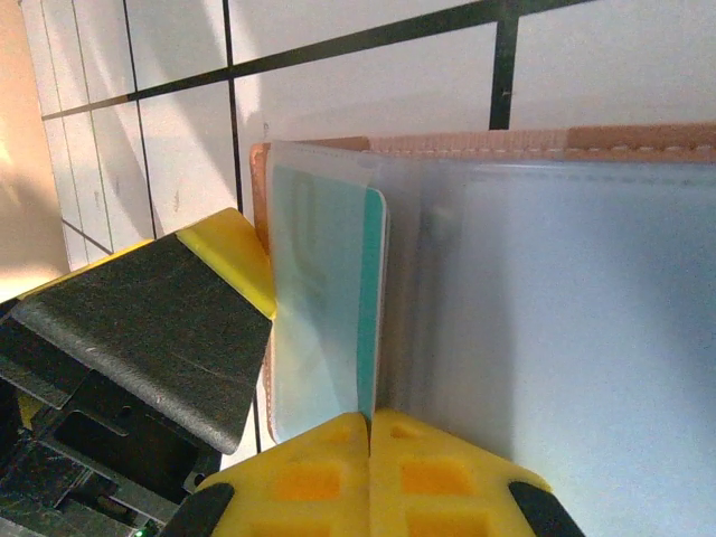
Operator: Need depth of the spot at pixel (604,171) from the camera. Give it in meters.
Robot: Depth: 0.064 m.
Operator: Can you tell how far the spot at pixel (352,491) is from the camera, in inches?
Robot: The depth is 2.4 in.
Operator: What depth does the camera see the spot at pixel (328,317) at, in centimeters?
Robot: Approximately 11.7 cm.
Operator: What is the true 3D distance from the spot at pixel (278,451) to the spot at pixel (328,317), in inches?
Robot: They're about 1.9 in apart.
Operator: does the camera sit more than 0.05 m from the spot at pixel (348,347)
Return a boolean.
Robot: true
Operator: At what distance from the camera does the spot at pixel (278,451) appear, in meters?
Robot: 0.073 m.
